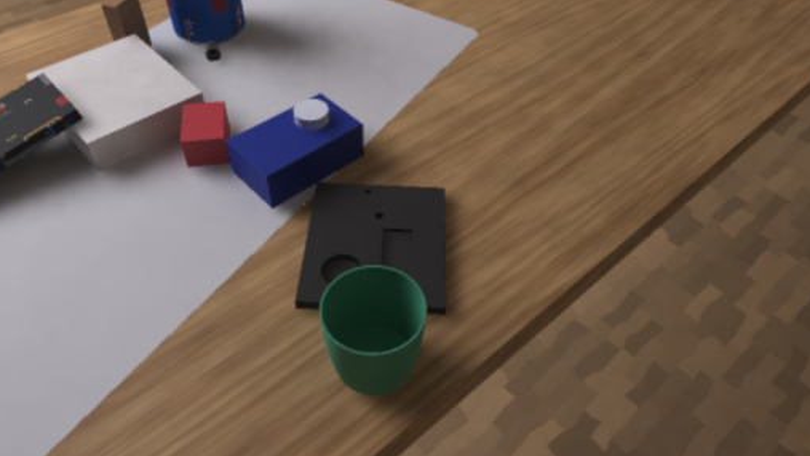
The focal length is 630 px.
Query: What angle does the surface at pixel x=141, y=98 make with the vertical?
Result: 90 degrees
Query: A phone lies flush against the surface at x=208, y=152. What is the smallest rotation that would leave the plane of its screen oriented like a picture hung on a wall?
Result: 0 degrees
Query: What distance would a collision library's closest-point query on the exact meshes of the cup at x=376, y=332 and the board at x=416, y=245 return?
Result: 10 millimeters
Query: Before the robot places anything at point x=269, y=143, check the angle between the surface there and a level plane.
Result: 0 degrees
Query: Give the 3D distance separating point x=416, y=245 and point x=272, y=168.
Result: 124 millimeters
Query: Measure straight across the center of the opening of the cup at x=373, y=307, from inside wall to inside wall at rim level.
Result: 60 millimeters
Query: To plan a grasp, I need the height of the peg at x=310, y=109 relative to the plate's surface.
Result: 10 millimeters
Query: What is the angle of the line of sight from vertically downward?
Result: 42 degrees
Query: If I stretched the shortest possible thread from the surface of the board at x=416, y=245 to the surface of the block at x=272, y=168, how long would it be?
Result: 6 millimeters
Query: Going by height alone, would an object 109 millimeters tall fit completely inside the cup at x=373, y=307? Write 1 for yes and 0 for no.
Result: 0
